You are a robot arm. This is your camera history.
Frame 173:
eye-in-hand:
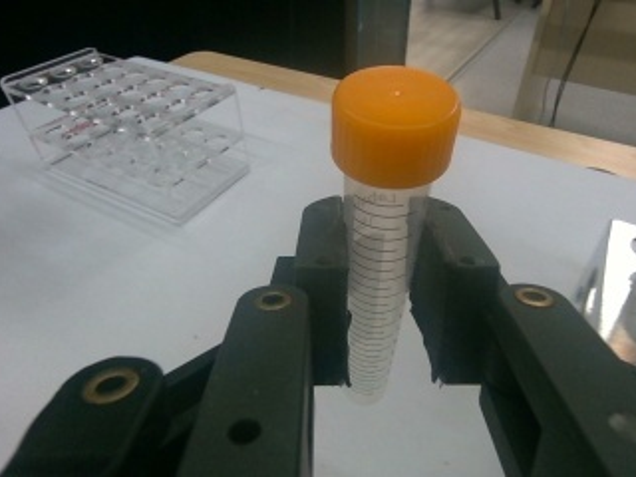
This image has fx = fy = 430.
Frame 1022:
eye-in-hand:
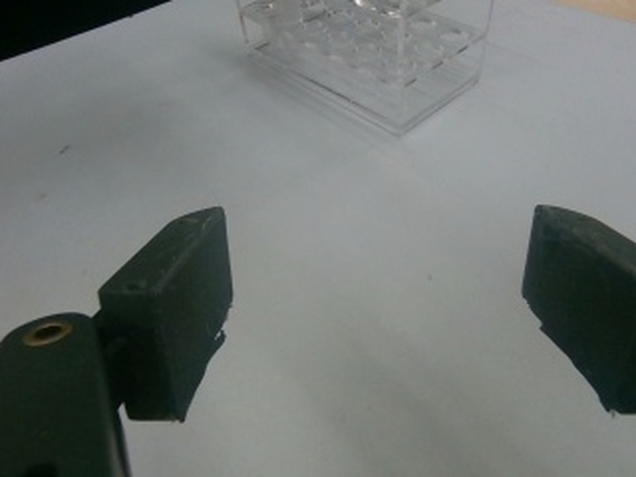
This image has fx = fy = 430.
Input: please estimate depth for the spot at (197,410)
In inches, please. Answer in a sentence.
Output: In this image, the depth of the spot at (197,410) is roughly 6.4 inches.
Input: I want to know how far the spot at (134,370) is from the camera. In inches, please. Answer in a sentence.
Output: In camera coordinates, the spot at (134,370) has a depth of 2.9 inches.
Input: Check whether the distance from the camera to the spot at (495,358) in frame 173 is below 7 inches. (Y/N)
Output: Y
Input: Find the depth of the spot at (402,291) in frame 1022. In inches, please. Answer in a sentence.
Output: The estimated depth of the spot at (402,291) in frame 1022 from the camera is 7.3 inches.
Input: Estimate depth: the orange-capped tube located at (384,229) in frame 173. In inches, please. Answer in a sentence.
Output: In camera coordinates, the orange-capped tube located at (384,229) in frame 173 has a depth of 3.1 inches.
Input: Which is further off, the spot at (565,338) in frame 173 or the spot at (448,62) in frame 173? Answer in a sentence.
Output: Given the spot at (565,338) in frame 173 and the spot at (448,62) in frame 173, the farther one from the lens is the spot at (448,62) in frame 173.
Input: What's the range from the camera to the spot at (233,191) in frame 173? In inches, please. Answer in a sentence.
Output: The spot at (233,191) in frame 173 has a depth from the camera of 13.4 inches.
